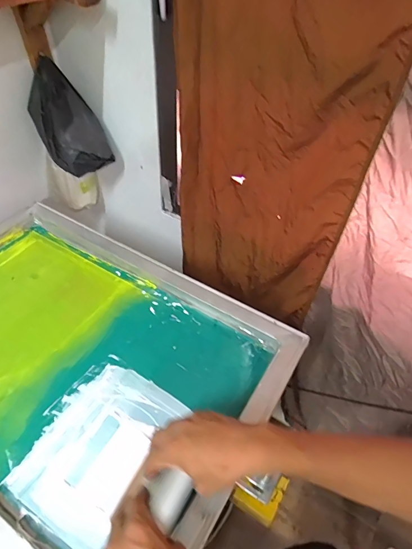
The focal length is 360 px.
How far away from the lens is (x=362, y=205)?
25.30 inches

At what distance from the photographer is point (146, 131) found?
2.742 ft

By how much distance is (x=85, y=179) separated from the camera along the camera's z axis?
3.322ft

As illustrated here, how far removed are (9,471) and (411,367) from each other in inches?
28.67

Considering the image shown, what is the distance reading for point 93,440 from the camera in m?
0.512

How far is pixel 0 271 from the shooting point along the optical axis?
71.1cm

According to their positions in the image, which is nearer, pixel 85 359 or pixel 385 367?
pixel 85 359

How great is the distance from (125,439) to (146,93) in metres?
0.664

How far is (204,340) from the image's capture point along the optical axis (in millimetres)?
618

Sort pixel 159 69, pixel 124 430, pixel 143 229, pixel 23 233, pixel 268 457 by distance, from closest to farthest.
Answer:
pixel 268 457, pixel 124 430, pixel 159 69, pixel 23 233, pixel 143 229

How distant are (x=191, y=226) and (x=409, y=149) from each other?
498 millimetres

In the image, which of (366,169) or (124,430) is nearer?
(124,430)

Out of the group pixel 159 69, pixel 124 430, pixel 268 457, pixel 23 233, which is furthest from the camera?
pixel 23 233

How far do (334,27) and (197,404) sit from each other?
626mm

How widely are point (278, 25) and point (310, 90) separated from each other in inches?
4.11

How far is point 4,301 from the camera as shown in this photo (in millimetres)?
659

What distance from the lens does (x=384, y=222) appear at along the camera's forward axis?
2.030 ft

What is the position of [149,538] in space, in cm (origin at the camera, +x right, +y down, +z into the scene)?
(-5.0, 23.7, 32.7)

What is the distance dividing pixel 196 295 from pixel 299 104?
1.217 ft

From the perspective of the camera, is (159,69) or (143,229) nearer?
(159,69)

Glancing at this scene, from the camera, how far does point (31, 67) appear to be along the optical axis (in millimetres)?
808

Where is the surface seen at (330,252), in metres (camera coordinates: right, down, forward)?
(0.256, -0.045, 0.752)

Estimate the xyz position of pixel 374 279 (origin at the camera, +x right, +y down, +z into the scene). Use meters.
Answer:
(0.316, 0.010, 0.684)
